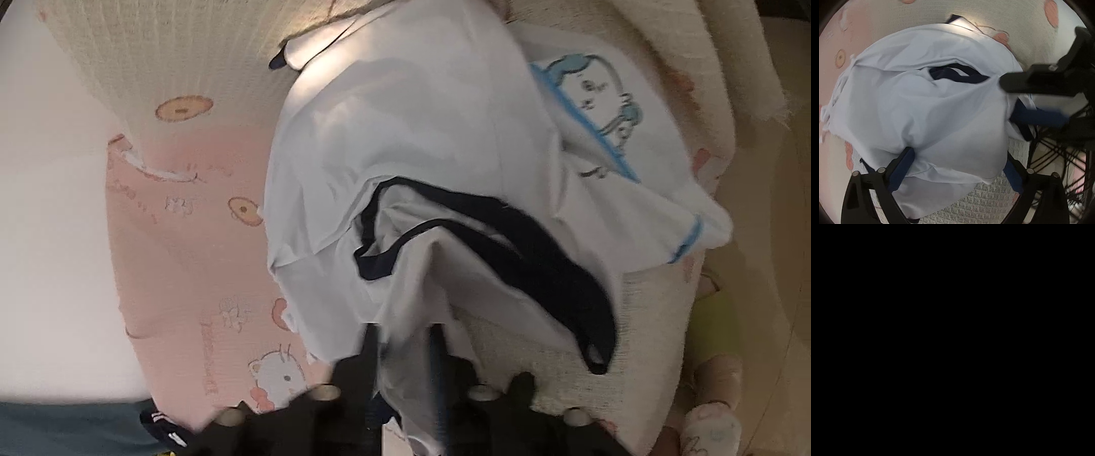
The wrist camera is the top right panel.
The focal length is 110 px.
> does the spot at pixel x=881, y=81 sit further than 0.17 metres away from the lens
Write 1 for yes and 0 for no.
0
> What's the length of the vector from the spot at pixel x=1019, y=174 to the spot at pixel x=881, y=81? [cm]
About 18.9 centimetres.
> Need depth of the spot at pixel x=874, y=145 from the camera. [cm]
9.9 centimetres from the camera.
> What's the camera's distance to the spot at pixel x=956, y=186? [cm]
I'd estimate 10.2 centimetres.
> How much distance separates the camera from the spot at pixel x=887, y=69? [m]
Depth: 0.118 metres.
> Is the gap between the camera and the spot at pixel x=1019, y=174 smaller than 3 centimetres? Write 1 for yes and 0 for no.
0
